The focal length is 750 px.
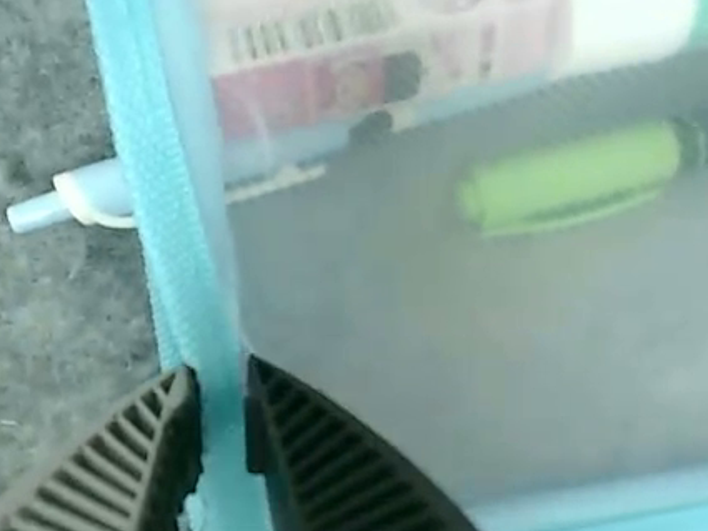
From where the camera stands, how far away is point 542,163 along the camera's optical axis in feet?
0.473

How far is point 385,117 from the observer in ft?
0.468

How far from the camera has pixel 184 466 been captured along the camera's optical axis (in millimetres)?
107

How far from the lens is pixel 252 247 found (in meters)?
0.144

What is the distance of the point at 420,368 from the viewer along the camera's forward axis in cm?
14.5

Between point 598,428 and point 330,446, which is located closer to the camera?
point 330,446

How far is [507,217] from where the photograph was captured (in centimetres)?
14.4

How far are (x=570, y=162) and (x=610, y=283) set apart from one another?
0.024m

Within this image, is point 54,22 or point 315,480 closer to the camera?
point 315,480

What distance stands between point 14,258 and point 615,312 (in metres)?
0.113

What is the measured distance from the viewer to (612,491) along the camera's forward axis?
14.2 centimetres

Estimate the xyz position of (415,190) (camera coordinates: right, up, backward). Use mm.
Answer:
(12, 14, -144)

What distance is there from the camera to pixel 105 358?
13.6cm

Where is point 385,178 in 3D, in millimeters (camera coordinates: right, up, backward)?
(6, 16, -145)

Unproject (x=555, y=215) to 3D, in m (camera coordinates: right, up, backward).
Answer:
(0.037, 0.009, -0.145)

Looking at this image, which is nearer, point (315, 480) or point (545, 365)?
point (315, 480)

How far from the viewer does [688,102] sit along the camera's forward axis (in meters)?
0.148

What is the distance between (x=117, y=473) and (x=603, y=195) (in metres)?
0.100

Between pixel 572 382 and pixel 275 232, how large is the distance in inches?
2.46

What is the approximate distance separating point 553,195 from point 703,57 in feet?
0.124

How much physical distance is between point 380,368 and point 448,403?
0.014 meters
